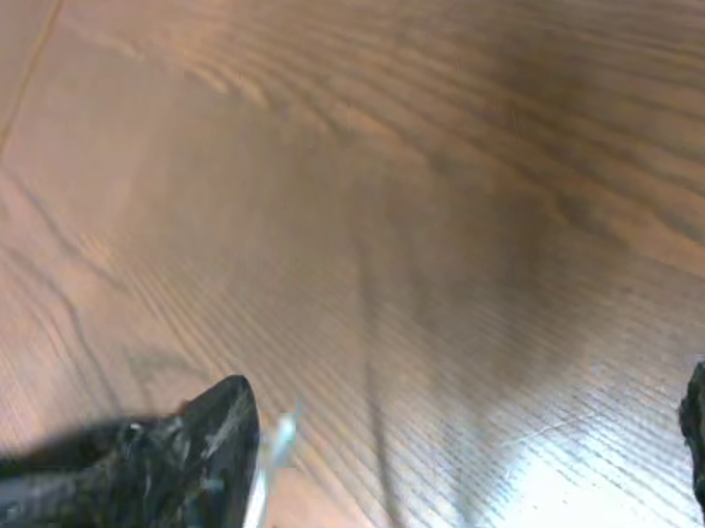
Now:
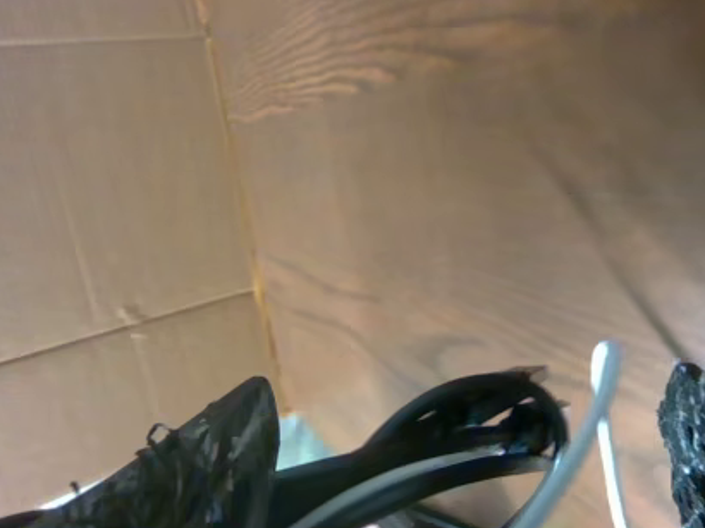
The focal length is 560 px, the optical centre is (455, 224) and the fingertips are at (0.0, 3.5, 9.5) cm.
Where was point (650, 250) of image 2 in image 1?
[406, 371]
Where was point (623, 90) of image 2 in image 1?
[451, 239]
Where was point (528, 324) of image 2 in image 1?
[266, 382]
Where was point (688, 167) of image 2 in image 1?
[467, 324]
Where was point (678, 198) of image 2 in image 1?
[448, 343]
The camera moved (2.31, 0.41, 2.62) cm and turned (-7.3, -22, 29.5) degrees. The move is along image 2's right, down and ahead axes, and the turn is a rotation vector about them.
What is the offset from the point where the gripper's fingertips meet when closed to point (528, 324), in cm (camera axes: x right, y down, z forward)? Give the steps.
In image 1: (266, 382)
Lens distortion: small
Corrected for the turn = (266, 382) rotated by (7.3, 22, -29.5) degrees = (559, 321)
Shift in x = 559 - 528 = 31 px
Pixels from centre = 559 - 455 = 104 px
Depth = (focal length · move right - pixels from centre · move ahead) / shift = (560 · 2.31 - 104 · 2.62) / 31 = (1293.6 - 272.48) / 31 = 1021.12 / 31 = 32.9 cm
Right of the camera = (x - centre x) · depth / focal length = (528 - 455) · 32.9 / 560 = 4.3 cm
Down from the camera = (y - centre y) · depth / focal length = (324 - 224) · 32.9 / 560 = 5.9 cm
From the fingertips = (right, down, depth) - fingertips = (4.3, 5.9, 32.9) - (0.0, 3.5, 9.5) = (4.3, 2.4, 23.4) cm
If I closed now, would that point be between the fingertips? no
